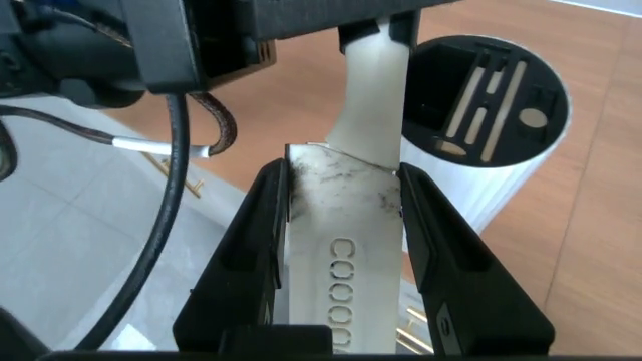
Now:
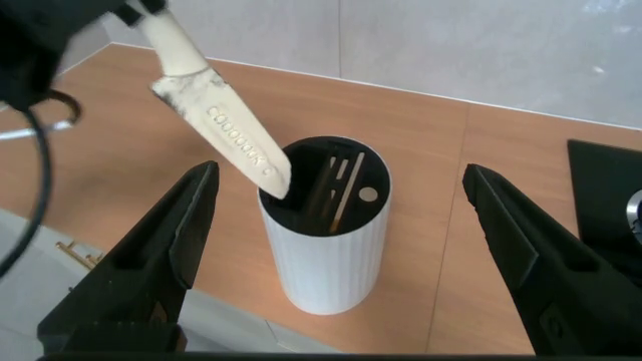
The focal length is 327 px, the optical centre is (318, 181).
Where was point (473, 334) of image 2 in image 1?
[607, 305]
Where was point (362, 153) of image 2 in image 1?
[523, 63]
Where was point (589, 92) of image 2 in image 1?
out of view
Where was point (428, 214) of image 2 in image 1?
[556, 155]
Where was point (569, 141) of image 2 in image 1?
out of view
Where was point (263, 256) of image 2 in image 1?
hidden
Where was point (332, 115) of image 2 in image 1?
[437, 25]
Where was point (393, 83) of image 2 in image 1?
out of view
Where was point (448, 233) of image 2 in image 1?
[582, 181]
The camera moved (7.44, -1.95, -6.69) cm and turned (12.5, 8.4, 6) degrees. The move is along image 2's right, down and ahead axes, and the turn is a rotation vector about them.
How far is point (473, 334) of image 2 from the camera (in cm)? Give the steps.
Same point in image 1: (607, 305)
Lens distortion: small
With the camera's turn undone = (607, 305) rotated by (-12.5, -8.4, -6) degrees = (567, 345)
Shift in x = 567 - 473 = 94 px
Pixels from centre = 567 - 318 = 249 px
Depth = (focal length · move right - pixels from centre · move ahead) / shift = (327 · 7.44 - 249 · (-6.69)) / 94 = (2432.88 - (-1665.81)) / 94 = 4098.69 / 94 = 43.6 cm
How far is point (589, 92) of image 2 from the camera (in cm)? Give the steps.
Same point in image 1: out of view, so can't triangulate
Depth by eye ≈ 61.4 cm
